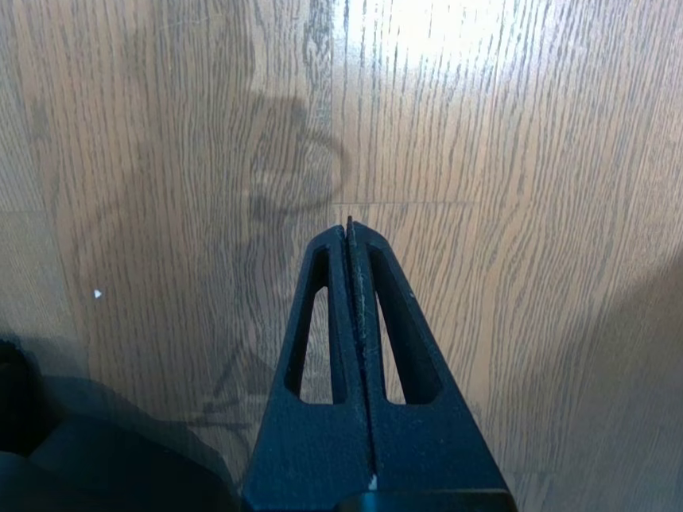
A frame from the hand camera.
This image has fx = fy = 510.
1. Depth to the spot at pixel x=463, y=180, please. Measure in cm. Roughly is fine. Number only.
44
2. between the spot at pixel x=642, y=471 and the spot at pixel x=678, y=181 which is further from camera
spot at pixel x=642, y=471
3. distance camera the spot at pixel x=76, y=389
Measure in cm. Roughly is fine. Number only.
51
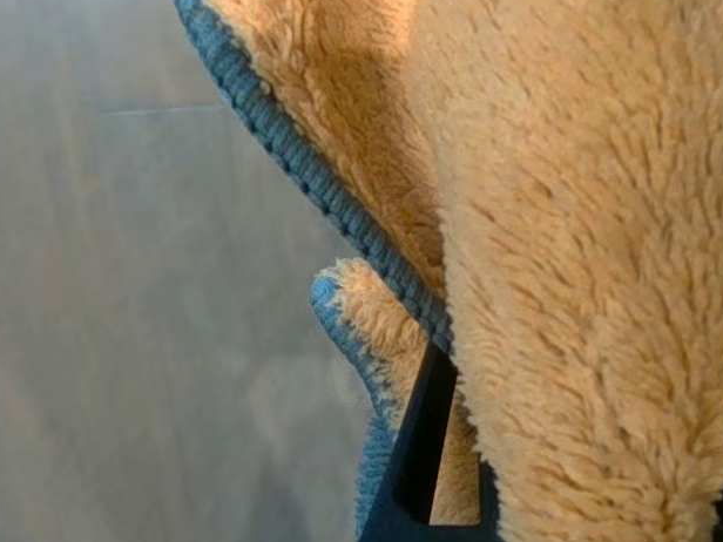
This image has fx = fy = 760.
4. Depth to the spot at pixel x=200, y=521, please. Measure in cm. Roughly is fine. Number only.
36
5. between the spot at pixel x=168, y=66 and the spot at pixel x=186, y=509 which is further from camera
spot at pixel x=186, y=509
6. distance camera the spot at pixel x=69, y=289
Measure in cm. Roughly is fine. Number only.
33
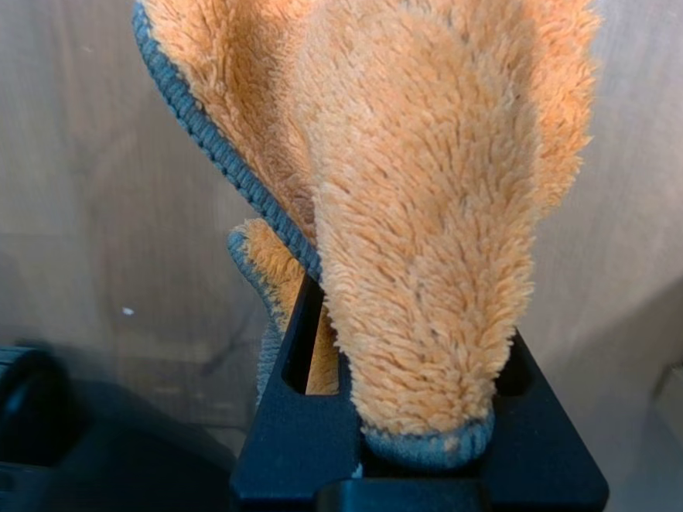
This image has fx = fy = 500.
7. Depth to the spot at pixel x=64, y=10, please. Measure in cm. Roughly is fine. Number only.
39
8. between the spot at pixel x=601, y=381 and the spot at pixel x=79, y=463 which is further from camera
spot at pixel x=601, y=381
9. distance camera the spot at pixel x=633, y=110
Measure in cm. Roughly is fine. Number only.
42
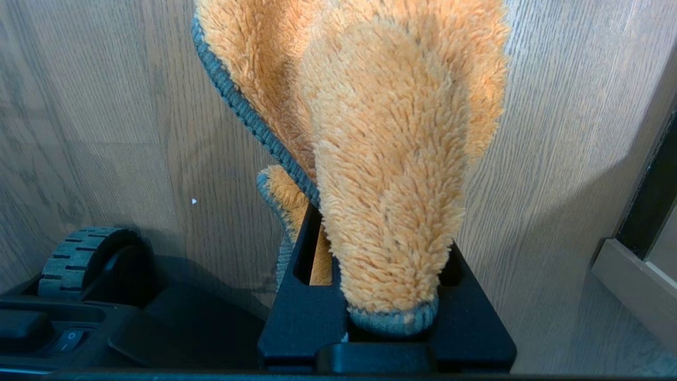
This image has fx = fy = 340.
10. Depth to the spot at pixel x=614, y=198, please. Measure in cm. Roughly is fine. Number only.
47
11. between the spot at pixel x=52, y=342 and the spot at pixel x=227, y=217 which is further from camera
spot at pixel x=227, y=217
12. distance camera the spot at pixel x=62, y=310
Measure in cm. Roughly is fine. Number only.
33
